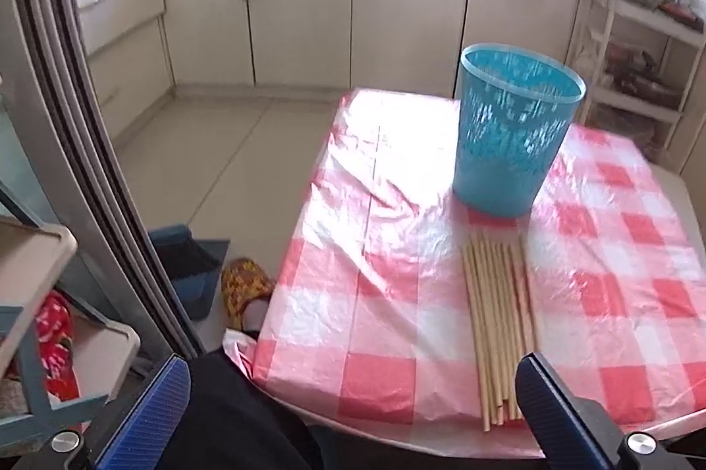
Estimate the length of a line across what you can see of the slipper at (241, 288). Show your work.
Actual span ≈ 10.9 cm
Edges: (225, 307), (260, 267)
Span in the image = √((260 - 225)² + (307 - 267)²) = 53 px
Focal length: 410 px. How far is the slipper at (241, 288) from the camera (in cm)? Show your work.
Depth = focal length × actual span / span in the image = 410 × 10.9 / 53 = 84.3 cm
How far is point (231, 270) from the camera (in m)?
0.816
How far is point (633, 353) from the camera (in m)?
0.295
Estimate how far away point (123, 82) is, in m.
1.164
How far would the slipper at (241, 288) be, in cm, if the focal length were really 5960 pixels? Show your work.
Depth = focal length × actual span / span in the image = 5960 × 10.9 / 53 = 1225.7 cm
